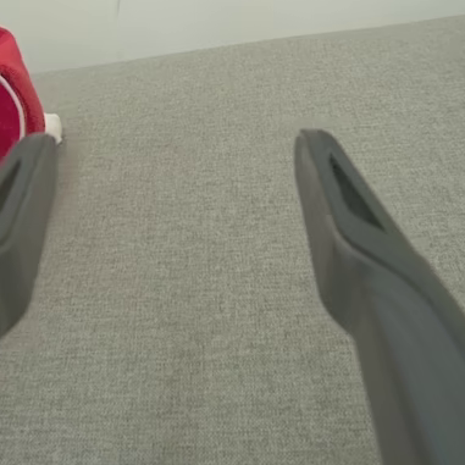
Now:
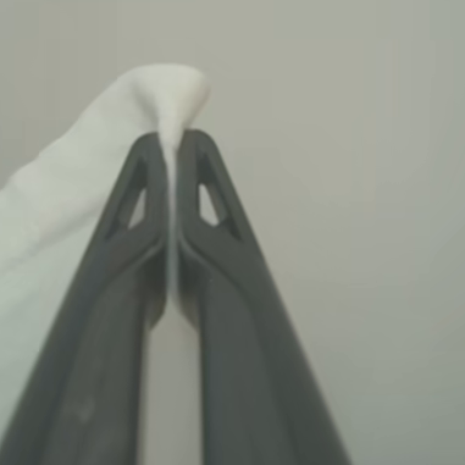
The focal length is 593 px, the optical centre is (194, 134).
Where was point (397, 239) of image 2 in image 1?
out of view
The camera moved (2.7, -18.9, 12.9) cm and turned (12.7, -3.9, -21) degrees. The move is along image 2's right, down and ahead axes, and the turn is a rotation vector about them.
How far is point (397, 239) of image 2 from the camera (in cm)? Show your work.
Match in image 1: out of view, so can't triangulate
Estimated depth ≈ 42.3 cm
